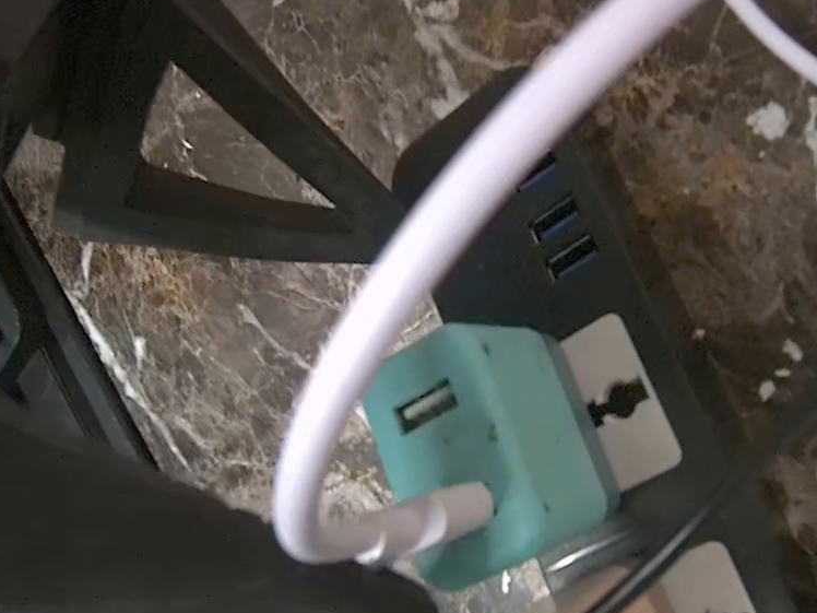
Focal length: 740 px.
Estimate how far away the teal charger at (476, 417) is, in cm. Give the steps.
Actual size ≈ 3.9 cm
Opposite edges: (442, 326), (529, 557)
Apparent size = sqrt((529 - 442)^2 + (557 - 326)^2) = 247 px
Depth = focal length * actual size / apparent size = 740 * 3.9 / 247 = 11.7 cm
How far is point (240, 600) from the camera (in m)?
0.088
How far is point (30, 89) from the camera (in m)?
0.114
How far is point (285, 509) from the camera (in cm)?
8.5
